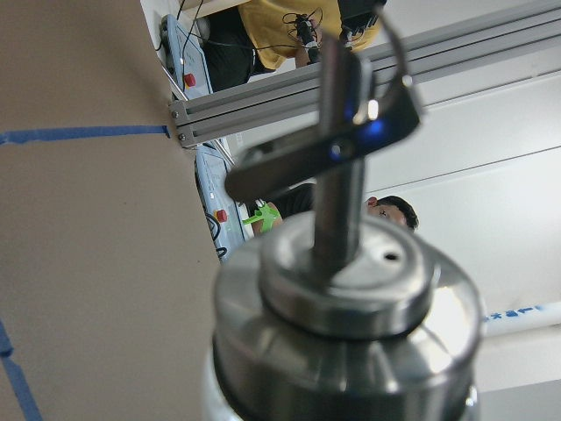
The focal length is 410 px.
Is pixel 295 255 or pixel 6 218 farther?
pixel 6 218

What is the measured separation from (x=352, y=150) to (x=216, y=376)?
0.089 meters

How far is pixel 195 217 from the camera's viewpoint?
1.922ft

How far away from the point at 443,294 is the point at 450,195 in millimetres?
2564

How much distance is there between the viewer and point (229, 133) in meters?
0.571

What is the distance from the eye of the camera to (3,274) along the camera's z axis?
250mm

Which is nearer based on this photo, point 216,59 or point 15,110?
point 15,110

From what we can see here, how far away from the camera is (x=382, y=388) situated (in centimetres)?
11.0

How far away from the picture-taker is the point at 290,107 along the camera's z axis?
0.554 m

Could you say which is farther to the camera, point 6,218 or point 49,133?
point 49,133

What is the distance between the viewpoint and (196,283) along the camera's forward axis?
53.6 centimetres

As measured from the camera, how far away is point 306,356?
0.116 m

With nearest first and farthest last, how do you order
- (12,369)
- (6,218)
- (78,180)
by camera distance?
(12,369), (6,218), (78,180)

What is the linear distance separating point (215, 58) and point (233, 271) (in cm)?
142.7

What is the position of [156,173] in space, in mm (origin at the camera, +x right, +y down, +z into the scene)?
(-152, -44, 493)

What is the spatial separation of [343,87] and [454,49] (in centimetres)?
48.4

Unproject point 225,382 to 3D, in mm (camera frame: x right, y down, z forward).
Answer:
(-18, 56, 130)

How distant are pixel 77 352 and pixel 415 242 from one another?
26.8cm

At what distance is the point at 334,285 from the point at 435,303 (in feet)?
0.113

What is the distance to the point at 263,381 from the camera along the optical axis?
0.387 ft

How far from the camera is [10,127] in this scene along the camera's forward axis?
285 millimetres

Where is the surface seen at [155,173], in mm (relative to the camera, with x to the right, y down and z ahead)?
(-152, -43, 490)

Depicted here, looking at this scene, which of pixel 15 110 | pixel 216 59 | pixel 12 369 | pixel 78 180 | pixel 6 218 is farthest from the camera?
pixel 216 59
